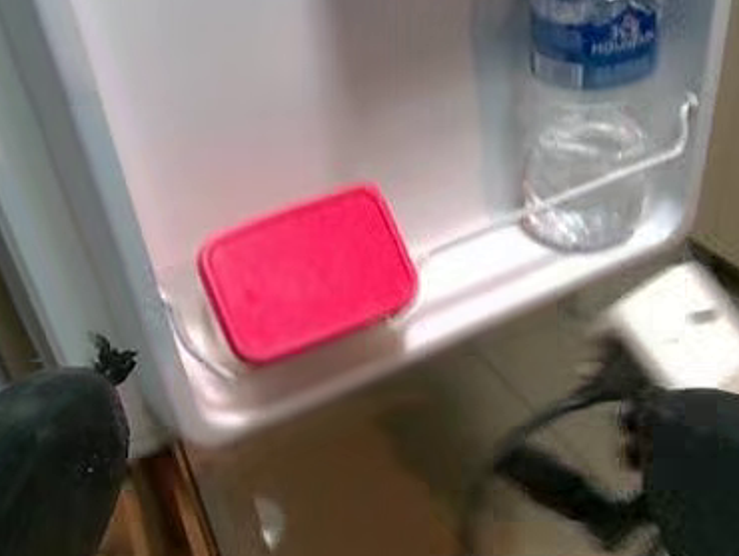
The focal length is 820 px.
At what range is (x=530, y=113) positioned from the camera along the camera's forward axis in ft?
1.388

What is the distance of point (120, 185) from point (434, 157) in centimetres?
18.9

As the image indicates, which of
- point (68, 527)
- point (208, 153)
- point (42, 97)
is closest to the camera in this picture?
point (68, 527)

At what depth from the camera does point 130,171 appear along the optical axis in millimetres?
360

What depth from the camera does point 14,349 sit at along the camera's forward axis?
37.7cm

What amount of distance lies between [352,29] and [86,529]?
0.334 meters

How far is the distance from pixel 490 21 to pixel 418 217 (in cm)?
10.6

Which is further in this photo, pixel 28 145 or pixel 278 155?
pixel 278 155

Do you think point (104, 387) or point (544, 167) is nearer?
point (104, 387)

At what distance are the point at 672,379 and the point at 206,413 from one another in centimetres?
19.8

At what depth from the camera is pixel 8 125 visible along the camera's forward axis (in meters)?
0.302

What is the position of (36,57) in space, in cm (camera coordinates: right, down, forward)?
(-11.6, -7.7, 27.9)

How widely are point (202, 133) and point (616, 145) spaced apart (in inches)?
8.61

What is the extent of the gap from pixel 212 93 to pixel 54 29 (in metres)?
0.102

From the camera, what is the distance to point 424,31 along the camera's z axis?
1.327ft

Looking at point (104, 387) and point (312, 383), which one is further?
point (312, 383)

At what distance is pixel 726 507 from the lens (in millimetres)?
82

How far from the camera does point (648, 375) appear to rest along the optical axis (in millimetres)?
336

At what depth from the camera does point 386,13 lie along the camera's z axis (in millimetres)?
390

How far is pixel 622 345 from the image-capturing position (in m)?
0.349

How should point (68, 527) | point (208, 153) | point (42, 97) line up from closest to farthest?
1. point (68, 527)
2. point (42, 97)
3. point (208, 153)

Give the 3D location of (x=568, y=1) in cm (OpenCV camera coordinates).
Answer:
(9.1, -12.7, 38.9)

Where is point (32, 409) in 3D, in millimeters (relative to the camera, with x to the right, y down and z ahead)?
(-33, 13, 77)
